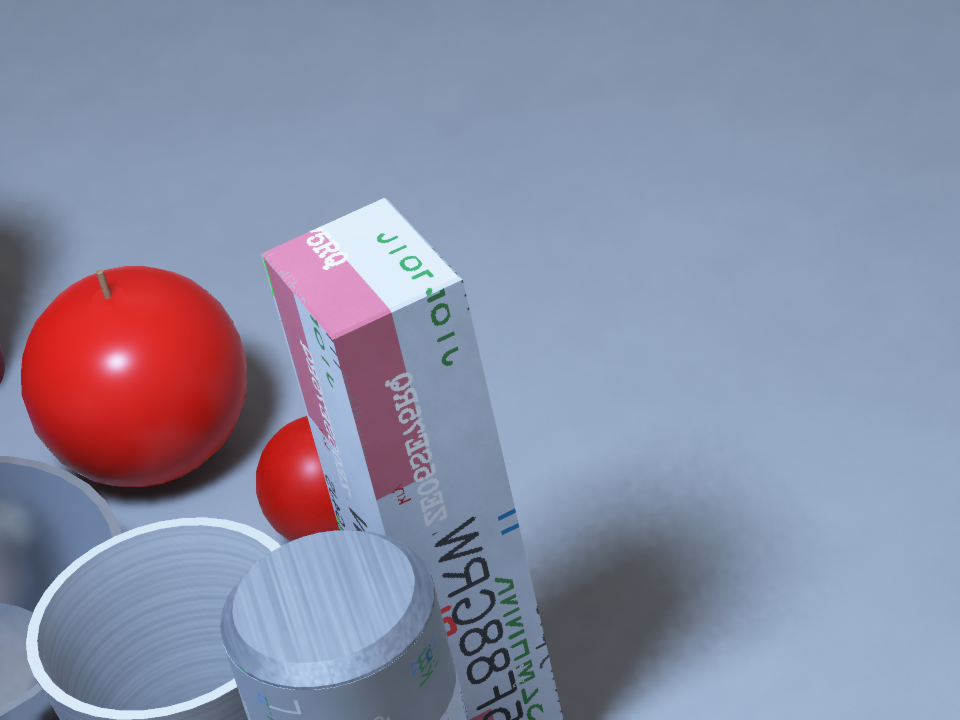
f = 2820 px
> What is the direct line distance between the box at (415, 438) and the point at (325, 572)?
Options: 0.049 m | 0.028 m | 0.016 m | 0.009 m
0.049 m
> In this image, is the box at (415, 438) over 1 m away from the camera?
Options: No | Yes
No
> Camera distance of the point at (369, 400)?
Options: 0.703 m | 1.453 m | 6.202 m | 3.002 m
0.703 m
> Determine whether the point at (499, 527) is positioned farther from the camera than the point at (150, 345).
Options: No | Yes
No
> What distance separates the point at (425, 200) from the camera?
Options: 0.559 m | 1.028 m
1.028 m
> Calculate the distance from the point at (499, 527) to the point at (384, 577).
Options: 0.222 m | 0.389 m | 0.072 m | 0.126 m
0.072 m
